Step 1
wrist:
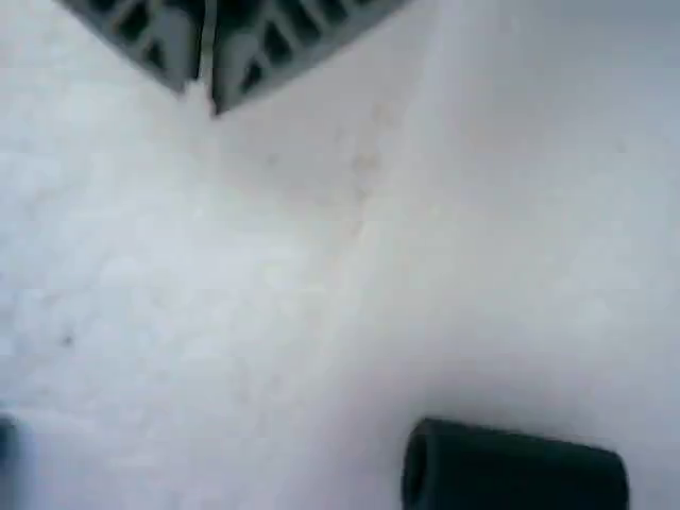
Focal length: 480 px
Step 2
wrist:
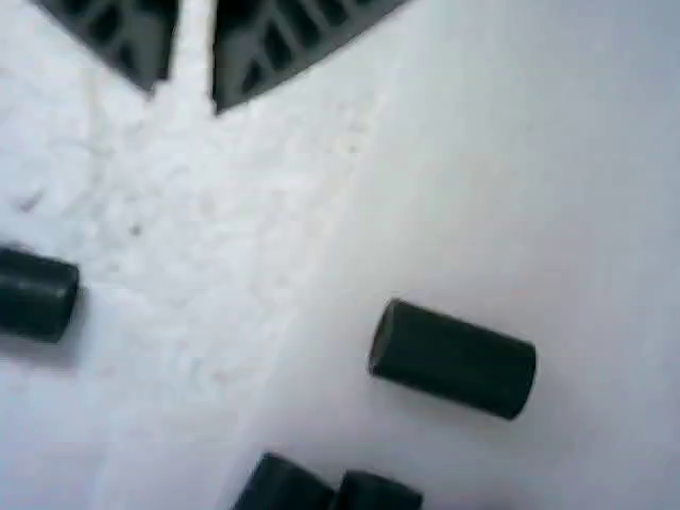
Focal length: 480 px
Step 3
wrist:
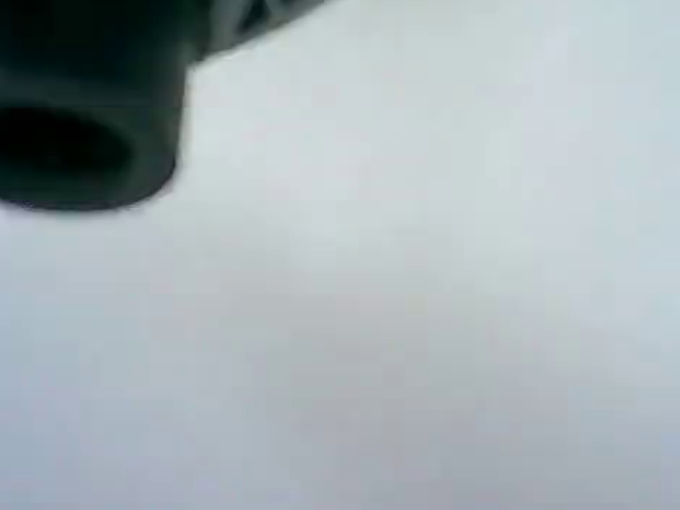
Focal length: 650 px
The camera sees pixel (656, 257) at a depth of 16.9 cm.
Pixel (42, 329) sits 18.5 cm from the camera.
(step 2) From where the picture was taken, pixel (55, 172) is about 24.6 cm away.
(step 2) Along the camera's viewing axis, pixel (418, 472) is 26.7 cm out.
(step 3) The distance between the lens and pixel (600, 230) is 16.7 cm.
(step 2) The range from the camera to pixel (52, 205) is 24.7 cm.
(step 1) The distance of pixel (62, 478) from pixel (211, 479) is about 5.1 cm.
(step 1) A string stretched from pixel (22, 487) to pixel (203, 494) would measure 6.2 cm.
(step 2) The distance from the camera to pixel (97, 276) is 25.1 cm.
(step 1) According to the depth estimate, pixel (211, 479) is 16.4 cm from the camera.
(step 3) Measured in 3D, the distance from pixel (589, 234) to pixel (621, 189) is 1.4 cm.
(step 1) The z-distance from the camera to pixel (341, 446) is 16.8 cm.
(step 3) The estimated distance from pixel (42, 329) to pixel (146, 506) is 6.7 cm.
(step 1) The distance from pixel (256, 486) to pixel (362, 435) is 4.0 cm.
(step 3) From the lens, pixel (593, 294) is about 17.4 cm away.
